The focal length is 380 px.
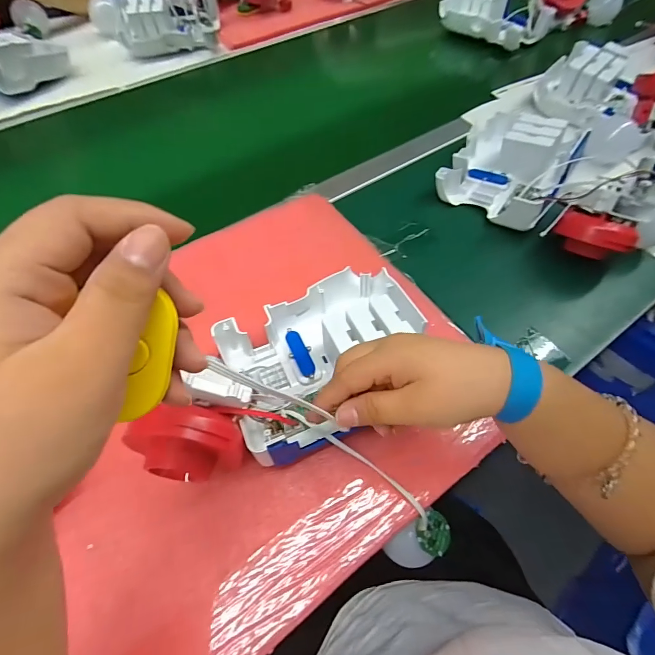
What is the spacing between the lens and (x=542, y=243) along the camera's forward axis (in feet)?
1.517

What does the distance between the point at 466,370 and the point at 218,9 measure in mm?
910

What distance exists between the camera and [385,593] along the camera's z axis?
380mm

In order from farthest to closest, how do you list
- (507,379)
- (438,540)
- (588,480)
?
(438,540)
(588,480)
(507,379)

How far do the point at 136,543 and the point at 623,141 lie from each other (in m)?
0.755

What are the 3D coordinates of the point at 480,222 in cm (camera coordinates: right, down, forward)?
(20.0, -13.7, 49.5)

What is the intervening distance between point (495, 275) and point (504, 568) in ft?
1.184

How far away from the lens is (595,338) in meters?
0.406

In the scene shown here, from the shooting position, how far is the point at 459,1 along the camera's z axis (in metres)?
0.763

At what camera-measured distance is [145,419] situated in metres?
0.270

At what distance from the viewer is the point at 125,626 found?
26.9 centimetres

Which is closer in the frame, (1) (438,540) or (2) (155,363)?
(2) (155,363)

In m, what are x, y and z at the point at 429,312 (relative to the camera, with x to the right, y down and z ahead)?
(0.109, -0.016, 0.403)

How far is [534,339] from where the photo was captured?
40.3 centimetres

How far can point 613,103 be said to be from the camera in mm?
597

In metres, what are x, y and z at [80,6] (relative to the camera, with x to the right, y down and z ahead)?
(-0.503, -0.654, 0.771)

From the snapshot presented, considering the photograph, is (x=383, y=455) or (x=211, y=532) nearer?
(x=211, y=532)

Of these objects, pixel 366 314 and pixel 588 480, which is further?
pixel 366 314

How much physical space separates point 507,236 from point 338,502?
37.7cm

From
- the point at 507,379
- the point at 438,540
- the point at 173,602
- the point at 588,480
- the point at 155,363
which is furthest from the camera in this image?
the point at 438,540

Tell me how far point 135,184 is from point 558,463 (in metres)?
1.016

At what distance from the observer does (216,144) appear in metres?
0.958

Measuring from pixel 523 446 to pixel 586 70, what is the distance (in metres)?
0.639
